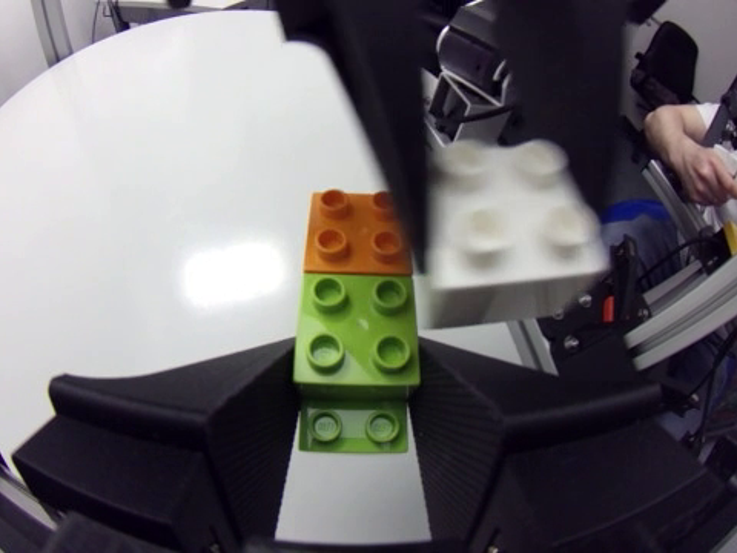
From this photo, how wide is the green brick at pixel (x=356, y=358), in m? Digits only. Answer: 0.034
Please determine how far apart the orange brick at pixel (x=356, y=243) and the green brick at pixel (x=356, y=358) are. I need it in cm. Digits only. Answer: 3.6
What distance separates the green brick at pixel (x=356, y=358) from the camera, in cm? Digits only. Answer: 9.4
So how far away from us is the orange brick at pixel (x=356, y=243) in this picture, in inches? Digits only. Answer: 4.4
